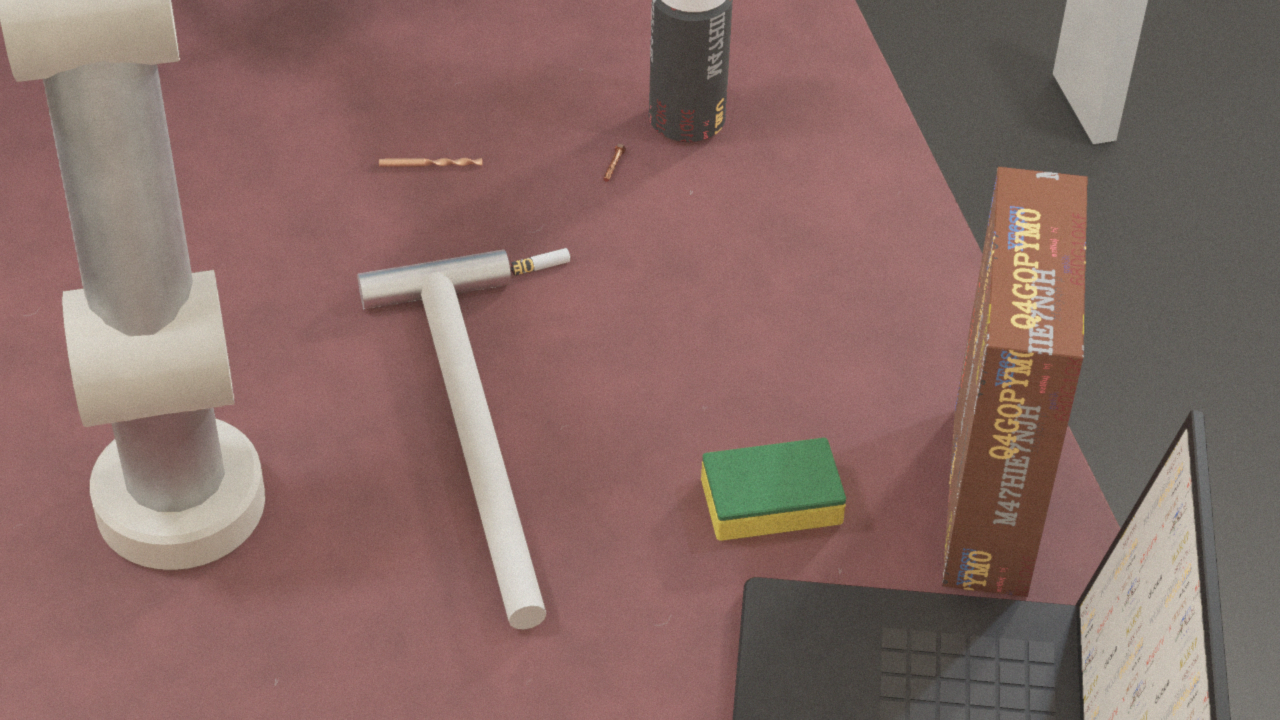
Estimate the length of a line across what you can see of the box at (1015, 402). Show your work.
Actual span ≈ 28.3 cm
Opposite edges: (982, 591), (1056, 173)
Apparent span = √((1056 - 982)² + (591 - 173)²) = 424 px
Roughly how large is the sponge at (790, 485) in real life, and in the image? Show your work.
Actual span ≈ 9.3 cm
Opposite edges: (706, 497), (840, 479)
Apparent span = √((840 - 706)² + (497 - 479)²) = 135 px
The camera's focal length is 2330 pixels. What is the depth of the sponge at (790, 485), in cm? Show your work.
Depth = focal length × actual span / apparent span = 2330 × 9.3 / 135 = 160.5 cm
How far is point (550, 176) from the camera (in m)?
1.826
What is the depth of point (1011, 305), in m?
1.410
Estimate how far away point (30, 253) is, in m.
1.758
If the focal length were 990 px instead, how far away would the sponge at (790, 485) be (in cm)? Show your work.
Depth = focal length × actual span / apparent span = 990 × 9.3 / 135 = 68.2 cm
